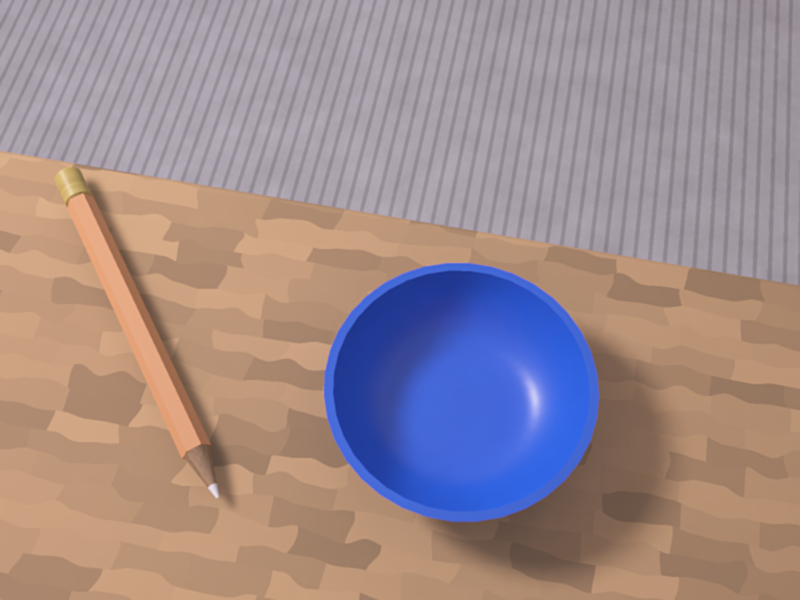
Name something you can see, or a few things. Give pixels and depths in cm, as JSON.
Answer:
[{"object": "pencil", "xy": [138, 326], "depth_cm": 33.4}]

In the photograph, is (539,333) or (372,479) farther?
(539,333)

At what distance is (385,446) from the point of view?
31.7cm

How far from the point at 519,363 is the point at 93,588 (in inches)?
6.32

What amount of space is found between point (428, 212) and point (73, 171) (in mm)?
1079

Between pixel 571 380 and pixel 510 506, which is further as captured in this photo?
pixel 571 380

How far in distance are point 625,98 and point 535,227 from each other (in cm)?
28.8

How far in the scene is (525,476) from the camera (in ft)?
1.010

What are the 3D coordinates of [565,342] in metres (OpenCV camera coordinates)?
(0.056, 0.014, 0.318)

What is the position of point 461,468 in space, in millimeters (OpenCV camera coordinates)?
(21, 57, 317)

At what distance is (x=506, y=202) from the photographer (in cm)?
143.2

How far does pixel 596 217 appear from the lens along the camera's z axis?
1420 millimetres

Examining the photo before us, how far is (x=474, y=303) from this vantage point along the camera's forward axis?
13.08 inches

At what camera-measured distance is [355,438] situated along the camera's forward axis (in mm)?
308

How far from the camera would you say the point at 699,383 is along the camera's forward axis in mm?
334

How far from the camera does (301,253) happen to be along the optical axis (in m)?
0.357

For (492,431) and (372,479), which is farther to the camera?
(492,431)

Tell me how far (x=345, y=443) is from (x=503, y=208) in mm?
1159
